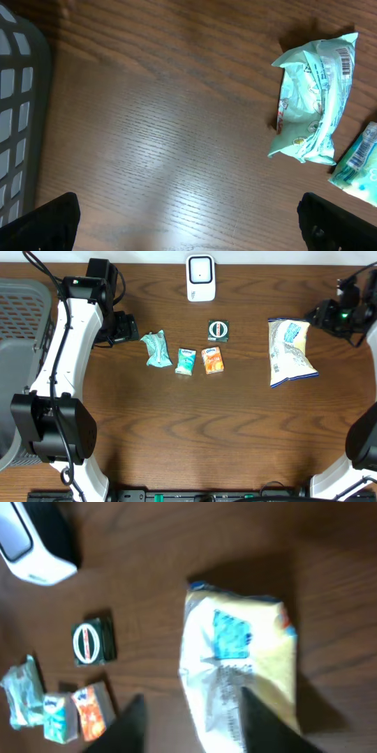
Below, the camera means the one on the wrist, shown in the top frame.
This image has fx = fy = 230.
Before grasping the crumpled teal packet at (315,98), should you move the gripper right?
Yes.
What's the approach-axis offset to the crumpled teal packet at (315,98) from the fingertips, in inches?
4 in.
